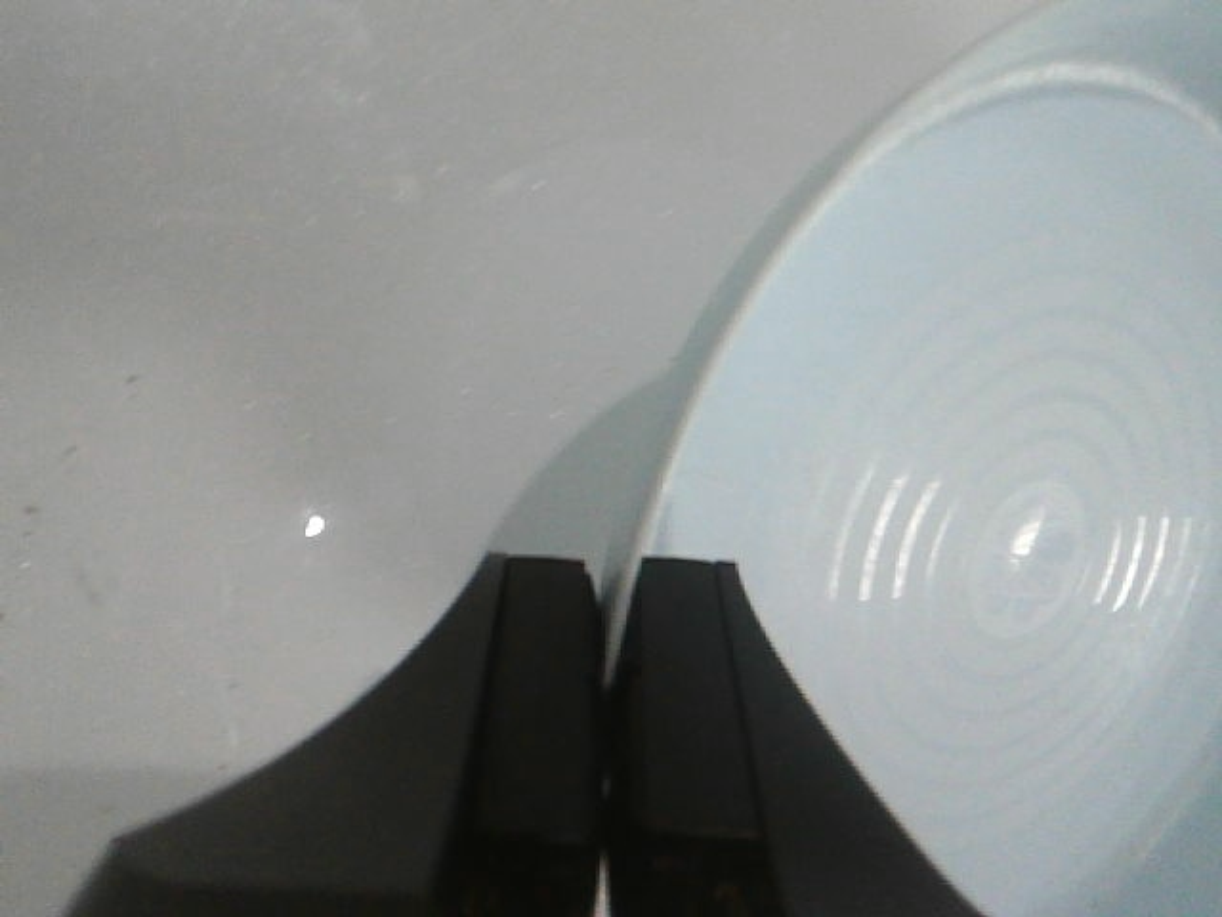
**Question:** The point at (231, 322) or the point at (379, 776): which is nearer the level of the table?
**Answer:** the point at (231, 322)

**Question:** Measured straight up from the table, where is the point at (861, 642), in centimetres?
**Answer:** 8.8 centimeters

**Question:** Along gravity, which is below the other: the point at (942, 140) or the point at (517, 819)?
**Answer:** the point at (942, 140)

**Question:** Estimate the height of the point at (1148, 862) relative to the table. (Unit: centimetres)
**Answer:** 9.2 centimeters

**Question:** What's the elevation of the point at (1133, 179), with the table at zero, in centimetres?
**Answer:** 9.4 centimeters

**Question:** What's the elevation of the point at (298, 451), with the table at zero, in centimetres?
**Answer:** 0.0 centimeters

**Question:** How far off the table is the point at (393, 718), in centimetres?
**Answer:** 12.9 centimeters

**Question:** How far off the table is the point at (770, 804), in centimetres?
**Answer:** 14.7 centimeters

